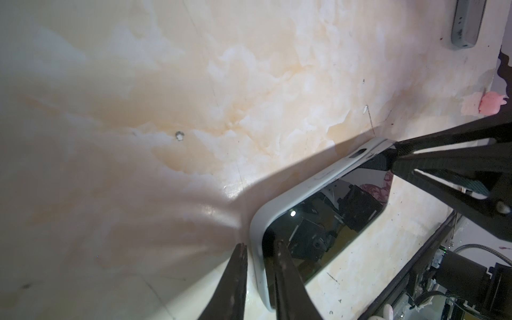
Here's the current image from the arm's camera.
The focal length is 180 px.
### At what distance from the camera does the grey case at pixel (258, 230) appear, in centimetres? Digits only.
9.5

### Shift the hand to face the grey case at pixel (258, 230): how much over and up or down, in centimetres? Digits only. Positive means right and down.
[0.0, -1.1]

